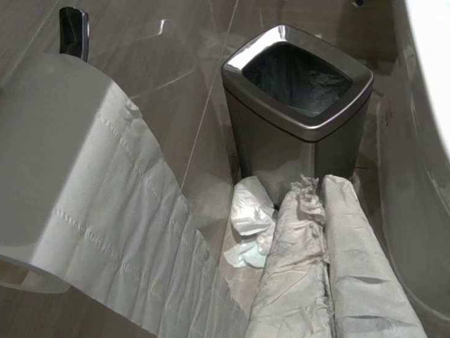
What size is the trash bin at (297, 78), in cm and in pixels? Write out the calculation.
True span: about 28.7 cm
Endpoints: (287, 25), (318, 176)
Apparent span = sqrt((318 - 287)^2 + (176 - 25)^2) = 154 px
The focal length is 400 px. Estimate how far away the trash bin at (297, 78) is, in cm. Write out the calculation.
Depth = focal length * true span / apparent span = 400 * 28.7 / 154 = 74.5 cm
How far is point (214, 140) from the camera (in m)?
0.714
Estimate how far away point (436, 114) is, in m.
0.444
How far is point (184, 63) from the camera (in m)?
0.542
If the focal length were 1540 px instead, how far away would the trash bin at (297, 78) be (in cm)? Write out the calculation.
Depth = focal length * true span / apparent span = 1540 * 28.7 / 154 = 287.0 cm
